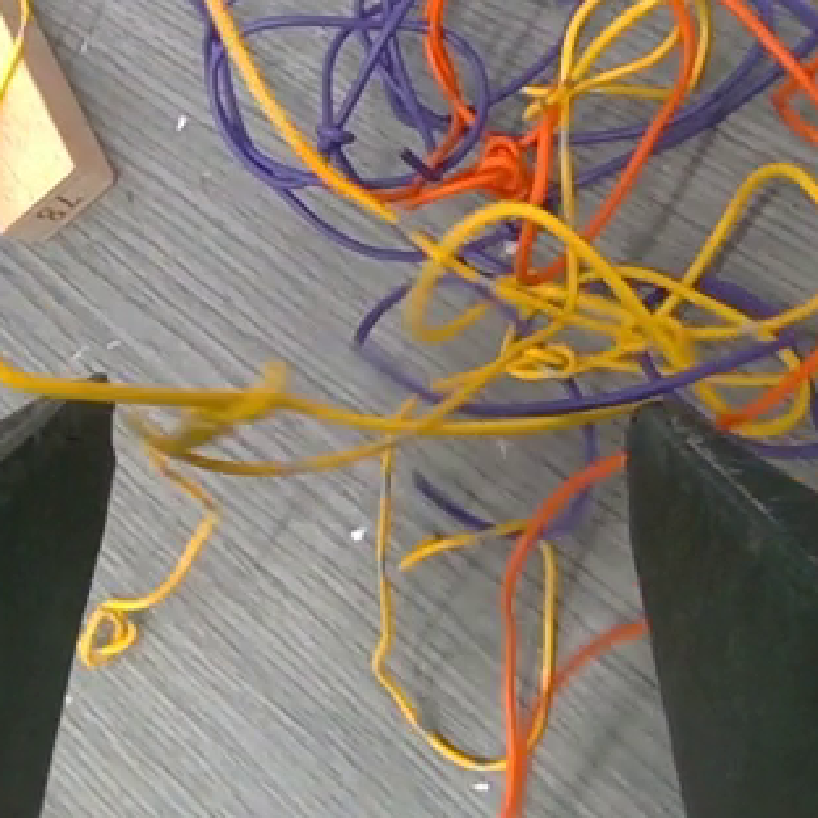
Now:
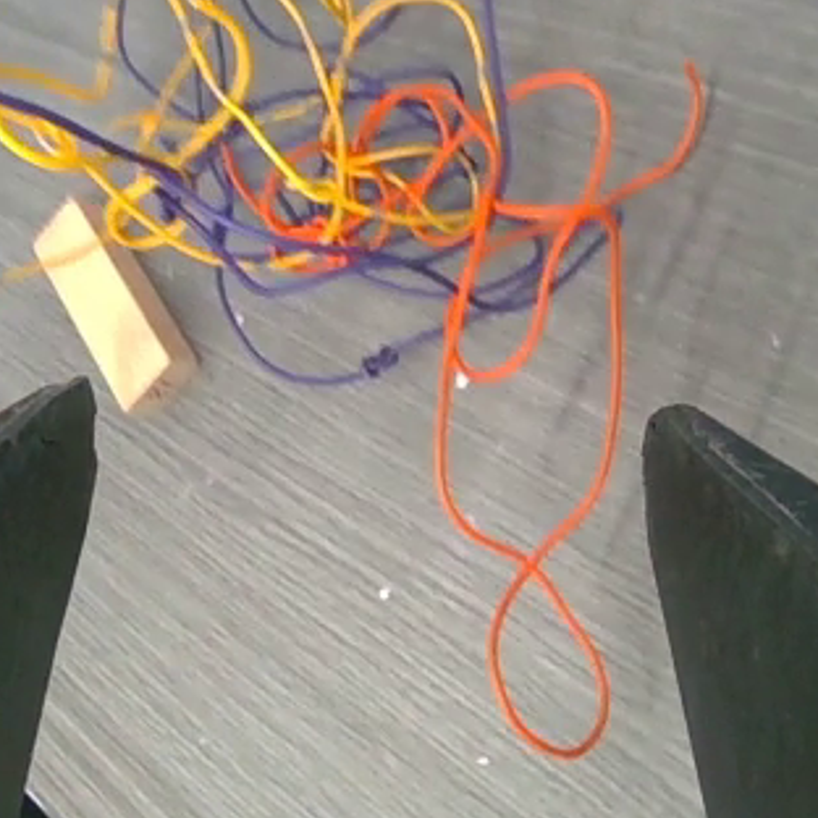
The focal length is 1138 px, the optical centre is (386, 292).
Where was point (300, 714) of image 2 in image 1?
[213, 682]
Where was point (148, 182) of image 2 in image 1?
out of view
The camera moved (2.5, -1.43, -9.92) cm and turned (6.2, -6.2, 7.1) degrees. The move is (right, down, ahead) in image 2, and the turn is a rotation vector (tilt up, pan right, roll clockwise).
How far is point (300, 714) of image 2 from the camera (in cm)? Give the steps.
Match in image 1: (213, 682)
Lens distortion: small
Without the rotation = (213, 682) rotated by (-6.2, 6.2, -7.1) degrees = (391, 833)
Parallax in y = 833 − 714 = 119 px
Pixels from centre = 833 − 292 = 541 px
Depth = (focal length × move down − pixels from centre × move ahead) ÷ parallax = (1138 × (-1.43) − 541 × (-9.92)) ÷ 119 = (-1627.34 − (-5366.72)) ÷ 119 = 3739.38 ÷ 119 = 31.4 cm
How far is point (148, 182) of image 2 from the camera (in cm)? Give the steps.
Match in image 1: out of view, so can't triangulate
Estimated depth ≈ 37.8 cm
